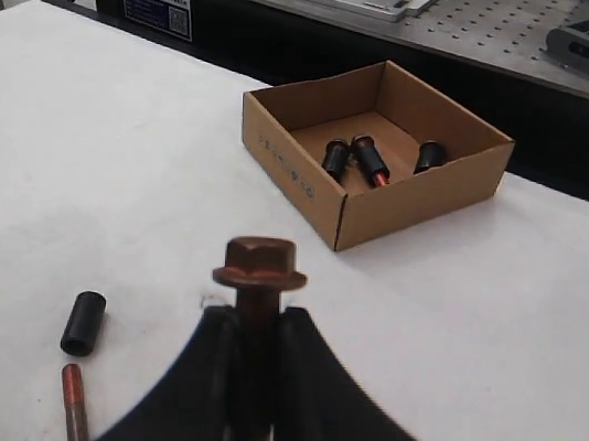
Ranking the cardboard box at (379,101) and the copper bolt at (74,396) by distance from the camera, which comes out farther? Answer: The cardboard box.
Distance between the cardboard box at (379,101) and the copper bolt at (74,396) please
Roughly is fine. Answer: 36cm.
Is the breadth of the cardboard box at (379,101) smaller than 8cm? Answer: No.
